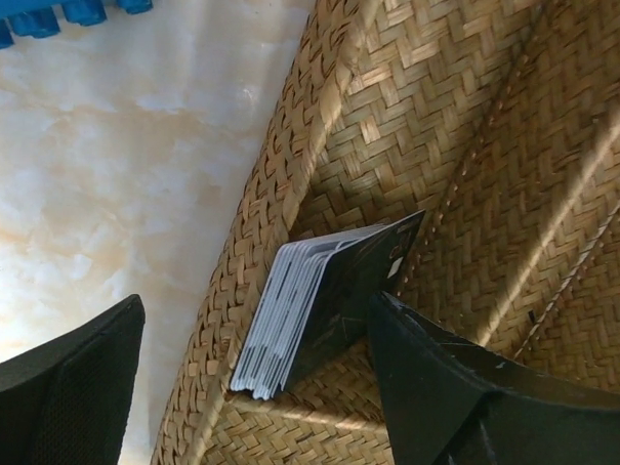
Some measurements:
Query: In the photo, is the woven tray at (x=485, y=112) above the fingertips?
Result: Yes
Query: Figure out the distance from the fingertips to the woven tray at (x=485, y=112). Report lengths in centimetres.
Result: About 12.0cm
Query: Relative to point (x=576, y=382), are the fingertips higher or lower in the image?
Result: Higher
